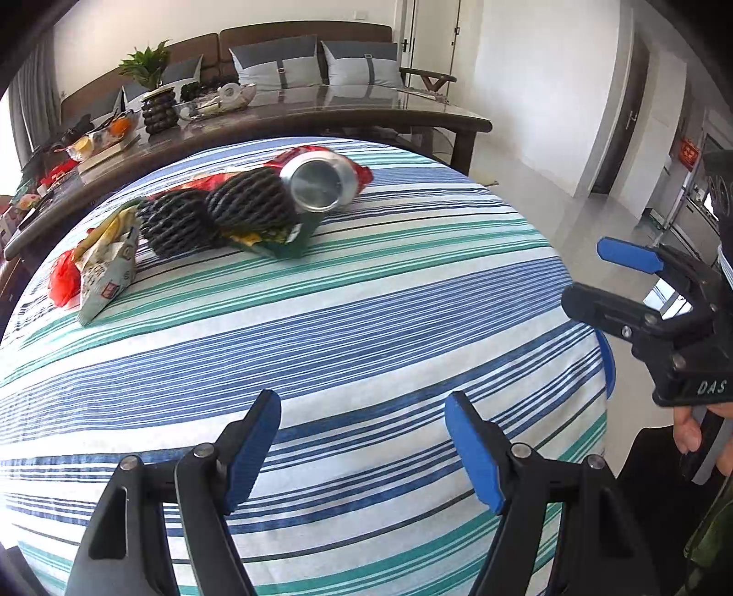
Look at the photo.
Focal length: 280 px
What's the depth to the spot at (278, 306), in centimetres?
Depth: 16.8 cm.
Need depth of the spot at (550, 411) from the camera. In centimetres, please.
Close to 12.8 cm.
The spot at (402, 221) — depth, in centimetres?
The camera is 23.8 cm from the spot at (402, 221).
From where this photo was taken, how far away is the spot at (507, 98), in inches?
It's about 65.5 in away.
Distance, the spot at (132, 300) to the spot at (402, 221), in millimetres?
236 mm
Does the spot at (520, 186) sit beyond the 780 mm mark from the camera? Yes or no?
yes
